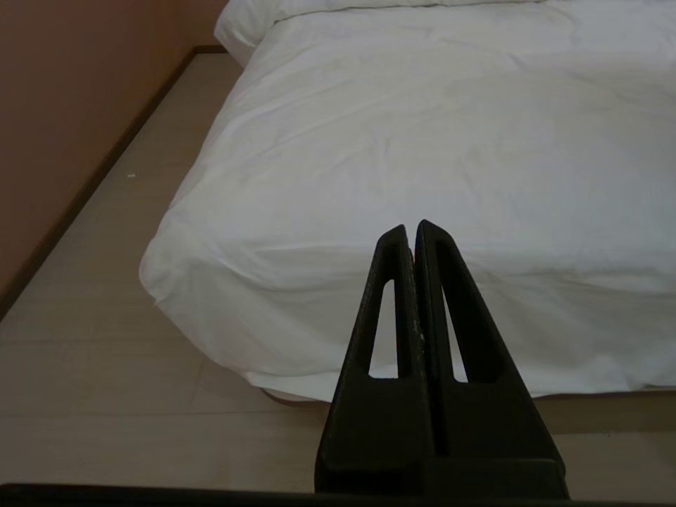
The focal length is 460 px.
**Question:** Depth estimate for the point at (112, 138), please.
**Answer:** ~1.791m

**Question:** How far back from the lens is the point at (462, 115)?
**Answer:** ~0.711m

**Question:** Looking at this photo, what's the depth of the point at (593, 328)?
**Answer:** ~0.554m

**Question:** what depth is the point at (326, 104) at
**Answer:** ~0.758m

